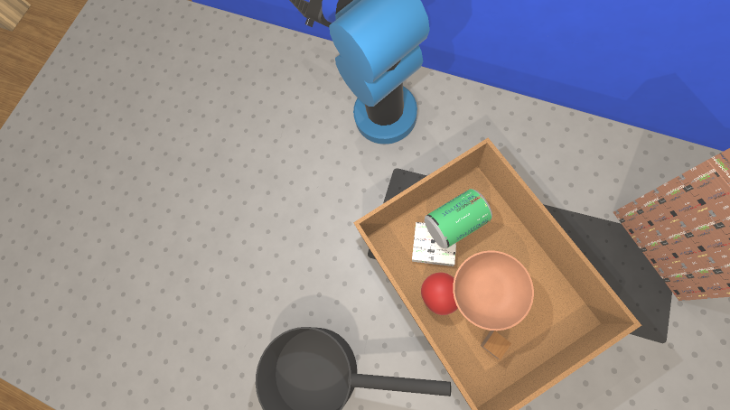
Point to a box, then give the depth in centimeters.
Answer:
(709, 228), 59.0 centimeters

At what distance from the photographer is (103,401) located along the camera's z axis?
808mm

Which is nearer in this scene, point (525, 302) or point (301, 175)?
point (525, 302)

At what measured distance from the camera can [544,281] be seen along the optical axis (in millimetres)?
771

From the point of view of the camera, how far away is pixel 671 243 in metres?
0.68

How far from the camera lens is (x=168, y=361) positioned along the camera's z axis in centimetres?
81.5

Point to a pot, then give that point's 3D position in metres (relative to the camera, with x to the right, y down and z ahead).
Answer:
(319, 379), at (-0.088, 0.339, 0.767)

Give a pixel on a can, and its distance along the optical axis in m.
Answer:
[458,218], 0.724 m

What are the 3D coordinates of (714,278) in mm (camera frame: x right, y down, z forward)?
(561, 118, 628)

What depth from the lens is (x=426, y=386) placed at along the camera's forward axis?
637 millimetres

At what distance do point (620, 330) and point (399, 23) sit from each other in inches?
23.60

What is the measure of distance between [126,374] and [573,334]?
89.1 cm

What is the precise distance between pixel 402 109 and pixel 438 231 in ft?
0.96

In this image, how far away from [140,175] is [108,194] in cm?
8.5

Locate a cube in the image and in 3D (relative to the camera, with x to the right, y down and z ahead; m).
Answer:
(495,344), at (0.238, 0.254, 0.716)

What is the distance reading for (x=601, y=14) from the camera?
86.9 cm

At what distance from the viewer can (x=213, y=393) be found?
787 mm

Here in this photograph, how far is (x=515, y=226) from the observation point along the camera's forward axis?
808 mm

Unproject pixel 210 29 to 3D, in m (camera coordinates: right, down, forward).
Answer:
(-0.405, -0.461, 1.049)
